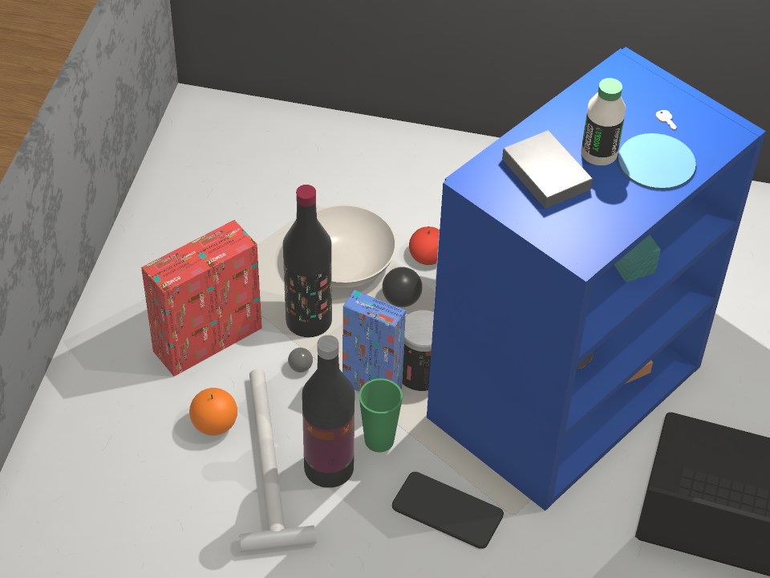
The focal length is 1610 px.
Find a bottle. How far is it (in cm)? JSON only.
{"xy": [328, 420], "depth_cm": 229.9}
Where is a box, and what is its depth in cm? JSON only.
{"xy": [203, 297], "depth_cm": 247.4}
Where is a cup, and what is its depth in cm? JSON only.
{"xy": [380, 413], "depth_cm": 238.2}
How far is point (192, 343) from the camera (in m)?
2.534
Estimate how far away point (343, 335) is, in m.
2.462
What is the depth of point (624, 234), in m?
2.069
